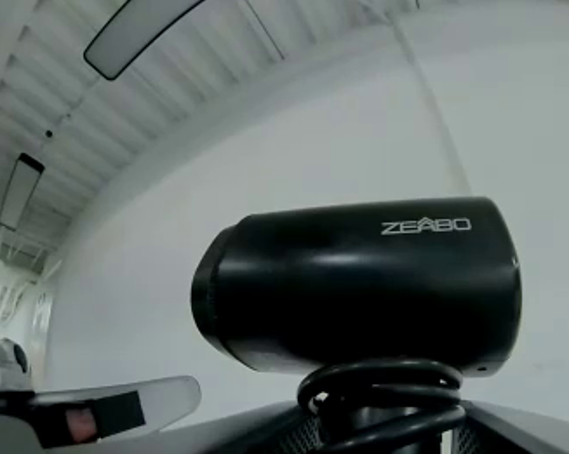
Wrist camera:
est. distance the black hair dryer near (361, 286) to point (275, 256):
36 millimeters
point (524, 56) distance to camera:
564 millimeters
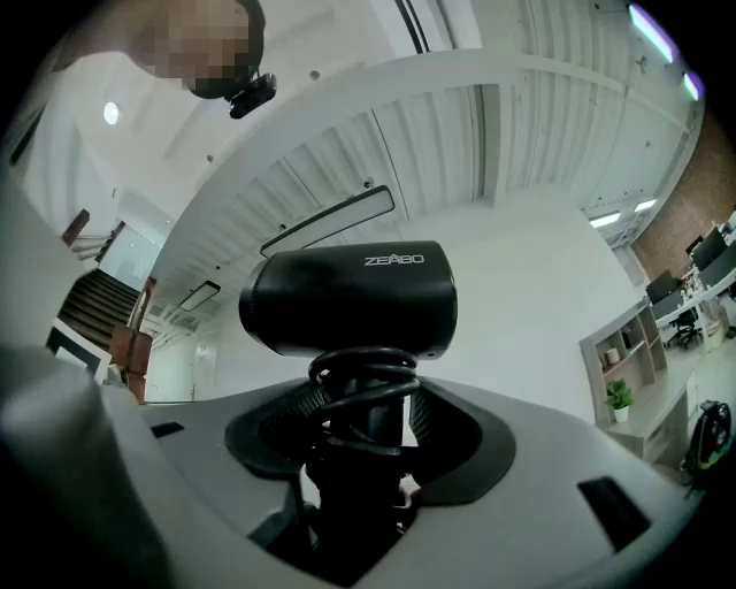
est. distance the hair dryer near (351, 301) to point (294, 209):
1693 millimeters
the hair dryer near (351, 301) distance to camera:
91 millimeters
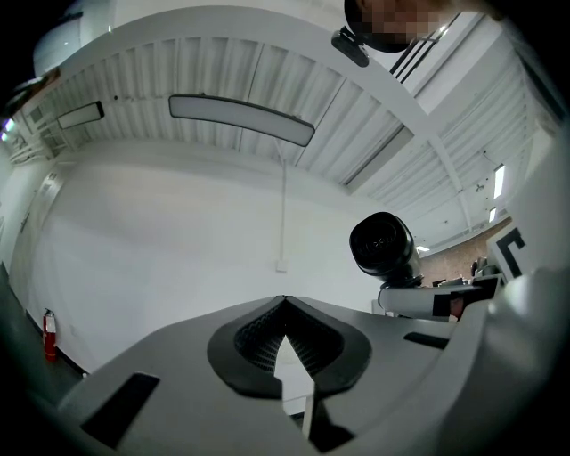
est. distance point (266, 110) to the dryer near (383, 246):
1122 millimeters
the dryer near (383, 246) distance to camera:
112 millimeters
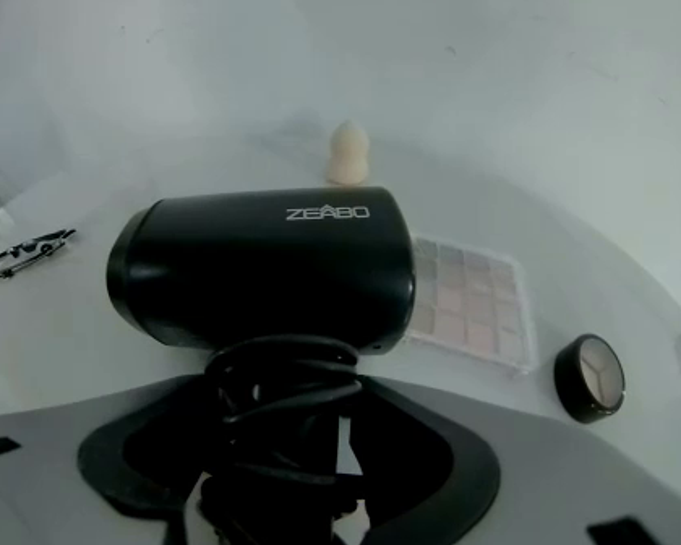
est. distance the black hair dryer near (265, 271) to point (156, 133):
524 millimeters
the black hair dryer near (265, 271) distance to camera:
87 millimeters
